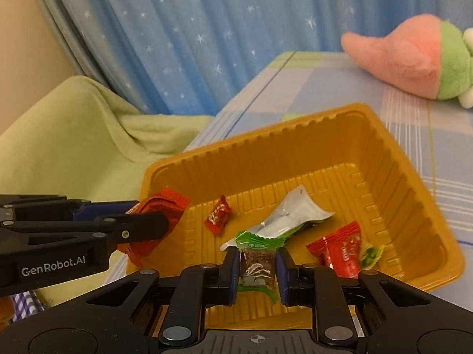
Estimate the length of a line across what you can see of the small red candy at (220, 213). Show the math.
Real size ≈ 3.9 cm
Opposite edges: (211, 232), (227, 201)
Size in the image = sqrt((227 - 211)^2 + (232 - 201)^2) = 35 px
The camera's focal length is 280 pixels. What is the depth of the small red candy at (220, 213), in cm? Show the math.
Depth = focal length * real size / size in the image = 280 * 3.9 / 35 = 31.2 cm
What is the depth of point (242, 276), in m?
0.13
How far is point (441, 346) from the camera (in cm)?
4.5
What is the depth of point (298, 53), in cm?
60.3
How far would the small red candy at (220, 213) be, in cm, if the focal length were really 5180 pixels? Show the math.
Depth = focal length * real size / size in the image = 5180 * 3.9 / 35 = 577.2 cm
